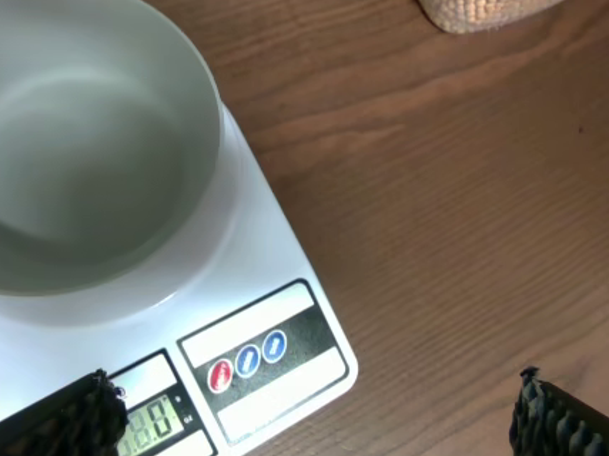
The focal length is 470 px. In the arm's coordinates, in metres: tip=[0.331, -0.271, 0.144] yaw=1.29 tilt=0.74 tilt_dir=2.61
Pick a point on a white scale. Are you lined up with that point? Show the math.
White scale: at (288, 394)
Where the gripper would land, going straight down: (255, 381)
Gap right in the image ≈ 0.016 m
Gap up in the image ≈ -0.006 m
Image right, in the arm's axes = (cos(yaw), sin(yaw)) = (cos(1.29), sin(1.29)) = (0.277, 0.961)
Image up, in the arm's axes = (-sin(yaw), cos(yaw)) = (-0.961, 0.277)
Move = gap right × image right + gap up × image up = 0.016 × (0.277, 0.961) + (-0.006) × (-0.961, 0.277) = (0.010, 0.014) m
New position = tip + move = (0.331, -0.271) + (0.010, 0.014) = (0.341, -0.257) m
Distance to move = √(0.010² + 0.014²) = 0.017 m
Lined up (within 0.02 m)? 0.017 < 0.02, so yes
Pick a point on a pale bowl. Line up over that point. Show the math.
Pale bowl: at (32, 144)
Where the gripper would land, going straight down: (255, 381)
Gap right in the image ≈ -0.103 m
Gap up in the image ≈ 0.097 m
Image right, in the arm's axes = (cos(yaw), sin(yaw)) = (cos(1.29), sin(1.29)) = (0.277, 0.961)
Image up, in the arm's axes = (-sin(yaw), cos(yaw)) = (-0.961, 0.277)
Move = gap right × image right + gap up × image up = -0.103 × (0.277, 0.961) + 0.097 × (-0.961, 0.277) = (-0.122, -0.072) m
New position = tip + move = (0.331, -0.271) + (-0.122, -0.072) = (0.209, -0.343) m
Distance to move = √((-0.122)² + (-0.072)²) = 0.142 m
Lined up before moving (within 0.02 m)? 0.142 ≥ 0.02, so no
